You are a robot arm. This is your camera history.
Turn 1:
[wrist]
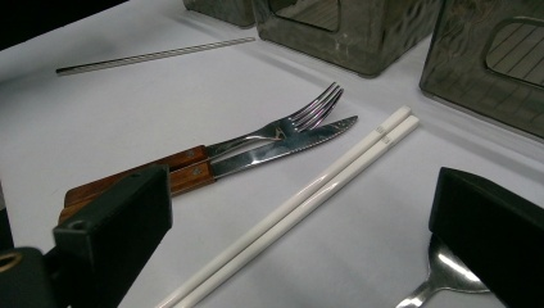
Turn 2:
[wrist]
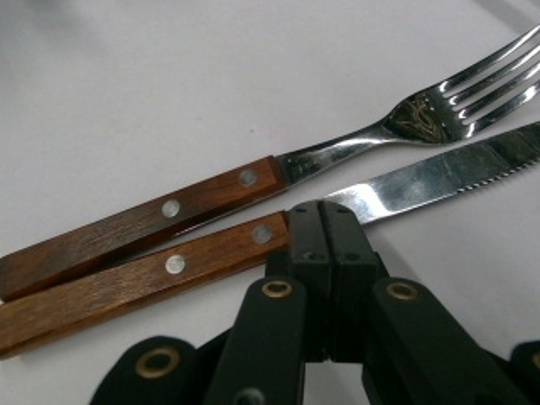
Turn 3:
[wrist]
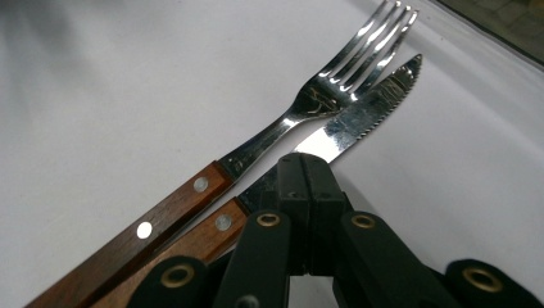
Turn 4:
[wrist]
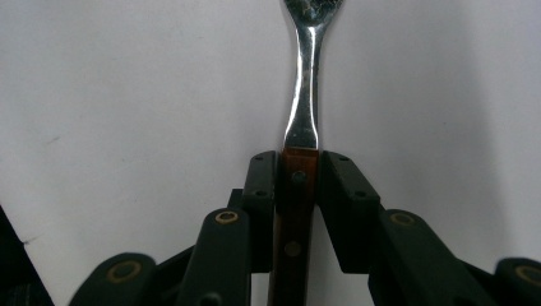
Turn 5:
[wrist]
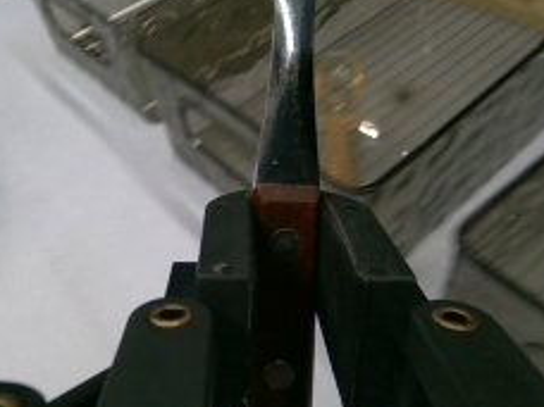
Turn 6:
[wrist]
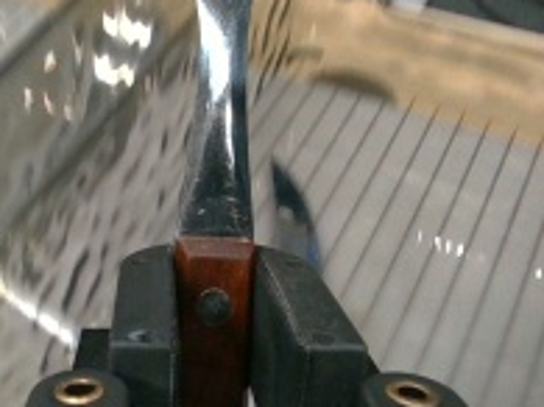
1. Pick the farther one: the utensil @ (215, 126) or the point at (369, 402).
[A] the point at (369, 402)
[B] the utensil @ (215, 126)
B
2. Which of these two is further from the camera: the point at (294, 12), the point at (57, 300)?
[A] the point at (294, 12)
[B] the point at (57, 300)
A
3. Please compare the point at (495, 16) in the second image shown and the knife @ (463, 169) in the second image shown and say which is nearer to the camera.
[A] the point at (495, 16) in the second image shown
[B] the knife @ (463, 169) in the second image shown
B
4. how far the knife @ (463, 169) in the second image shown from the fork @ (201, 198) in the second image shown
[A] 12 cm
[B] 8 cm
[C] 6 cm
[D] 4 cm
B
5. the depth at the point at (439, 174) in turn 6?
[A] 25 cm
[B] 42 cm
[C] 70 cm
A
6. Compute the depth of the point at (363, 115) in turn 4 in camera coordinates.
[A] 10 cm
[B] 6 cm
A
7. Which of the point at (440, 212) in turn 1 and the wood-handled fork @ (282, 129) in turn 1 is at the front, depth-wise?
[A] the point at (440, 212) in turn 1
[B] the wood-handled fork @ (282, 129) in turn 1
A
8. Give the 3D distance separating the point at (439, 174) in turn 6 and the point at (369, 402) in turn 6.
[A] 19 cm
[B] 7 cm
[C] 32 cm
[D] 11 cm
A
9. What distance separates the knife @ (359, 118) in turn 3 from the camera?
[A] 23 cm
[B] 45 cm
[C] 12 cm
C
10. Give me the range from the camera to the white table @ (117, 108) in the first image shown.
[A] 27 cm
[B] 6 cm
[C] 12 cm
A
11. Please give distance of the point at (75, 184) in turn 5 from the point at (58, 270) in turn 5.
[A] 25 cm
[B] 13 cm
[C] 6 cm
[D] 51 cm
C
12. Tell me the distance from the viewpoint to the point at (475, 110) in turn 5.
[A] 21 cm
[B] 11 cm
A
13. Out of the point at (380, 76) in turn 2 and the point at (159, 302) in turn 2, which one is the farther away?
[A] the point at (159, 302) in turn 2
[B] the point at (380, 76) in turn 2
B
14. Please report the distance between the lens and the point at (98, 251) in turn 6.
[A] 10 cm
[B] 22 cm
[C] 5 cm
B
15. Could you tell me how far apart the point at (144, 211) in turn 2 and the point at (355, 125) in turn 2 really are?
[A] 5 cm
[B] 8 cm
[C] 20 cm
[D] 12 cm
B
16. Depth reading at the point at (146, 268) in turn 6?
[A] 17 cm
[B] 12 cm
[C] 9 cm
C
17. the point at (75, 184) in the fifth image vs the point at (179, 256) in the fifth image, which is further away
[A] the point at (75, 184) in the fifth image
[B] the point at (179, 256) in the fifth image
A
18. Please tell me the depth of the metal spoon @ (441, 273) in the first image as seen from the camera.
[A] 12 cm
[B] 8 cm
A
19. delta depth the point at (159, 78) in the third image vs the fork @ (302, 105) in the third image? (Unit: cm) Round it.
2 cm
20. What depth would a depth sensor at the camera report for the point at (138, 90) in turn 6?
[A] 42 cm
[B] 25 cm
B
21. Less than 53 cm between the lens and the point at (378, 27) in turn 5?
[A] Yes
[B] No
A
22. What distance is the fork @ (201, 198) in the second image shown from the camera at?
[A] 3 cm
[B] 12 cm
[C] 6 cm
B
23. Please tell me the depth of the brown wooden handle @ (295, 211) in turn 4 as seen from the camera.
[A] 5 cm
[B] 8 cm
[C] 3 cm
B
